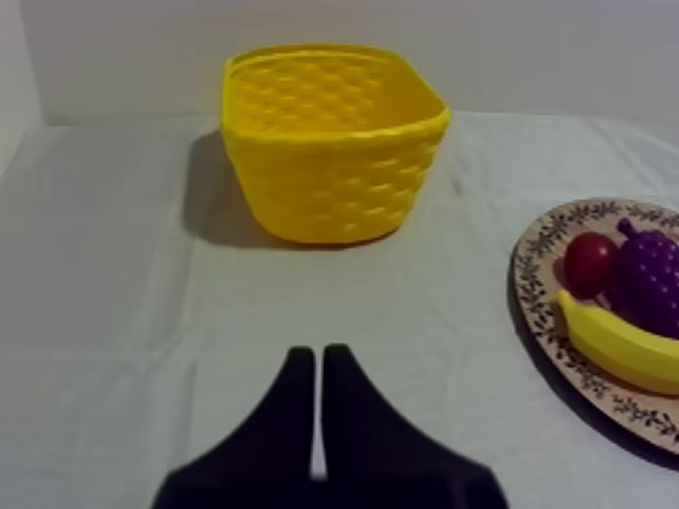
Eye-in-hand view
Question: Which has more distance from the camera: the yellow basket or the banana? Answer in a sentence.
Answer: Between the banana and the yellow basket, the object deeper in the scene is the yellow basket.

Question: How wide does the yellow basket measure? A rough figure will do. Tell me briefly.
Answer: The true width of the yellow basket is 17 centimeters.

